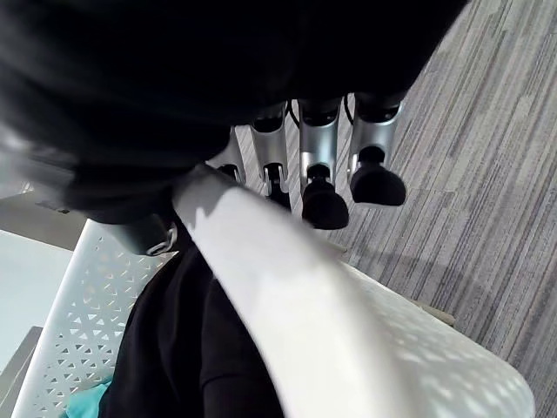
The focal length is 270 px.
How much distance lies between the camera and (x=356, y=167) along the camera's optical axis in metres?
0.12

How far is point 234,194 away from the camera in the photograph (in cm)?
8.3

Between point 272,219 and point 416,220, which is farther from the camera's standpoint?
point 416,220

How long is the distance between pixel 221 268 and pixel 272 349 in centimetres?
2.6

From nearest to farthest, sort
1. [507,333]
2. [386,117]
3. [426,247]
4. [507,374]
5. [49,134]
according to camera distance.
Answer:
[49,134] → [507,374] → [386,117] → [507,333] → [426,247]

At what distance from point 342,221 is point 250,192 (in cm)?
5.8

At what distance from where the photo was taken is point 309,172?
138 millimetres

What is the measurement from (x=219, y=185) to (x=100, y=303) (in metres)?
0.21

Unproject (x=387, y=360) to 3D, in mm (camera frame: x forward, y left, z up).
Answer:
(54, -24, -27)

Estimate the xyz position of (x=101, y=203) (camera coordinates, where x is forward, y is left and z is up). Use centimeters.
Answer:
(7.5, 4.5, 0.5)

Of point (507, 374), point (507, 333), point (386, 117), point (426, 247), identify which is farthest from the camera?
point (426, 247)

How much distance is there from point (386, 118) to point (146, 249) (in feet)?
0.35

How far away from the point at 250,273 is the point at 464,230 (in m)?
0.48

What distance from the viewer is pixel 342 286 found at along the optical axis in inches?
2.44

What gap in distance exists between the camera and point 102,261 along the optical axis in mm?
211

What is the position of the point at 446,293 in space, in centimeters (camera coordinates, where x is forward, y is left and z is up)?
(42.4, -27.7, -10.9)

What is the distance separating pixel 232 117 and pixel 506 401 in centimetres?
10.4

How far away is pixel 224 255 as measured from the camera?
0.08 metres

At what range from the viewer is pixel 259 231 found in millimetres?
73

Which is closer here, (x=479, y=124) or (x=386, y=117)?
(x=386, y=117)

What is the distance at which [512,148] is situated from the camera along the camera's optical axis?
16.57 inches

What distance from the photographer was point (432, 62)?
0.56 m
